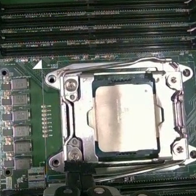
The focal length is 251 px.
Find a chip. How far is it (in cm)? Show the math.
Pixel: (125, 118)
Edges: (120, 84), (124, 152)
Apparent size = √((124 - 120)² + (152 - 84)²) = 68 px
Real size ≈ 4.4 cm
Distance from the camera = focal length · real size / apparent size = 251 · 4.4 / 68 = 16.2 cm
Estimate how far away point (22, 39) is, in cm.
17.4
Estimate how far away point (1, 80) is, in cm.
17.2
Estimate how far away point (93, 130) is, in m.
0.165
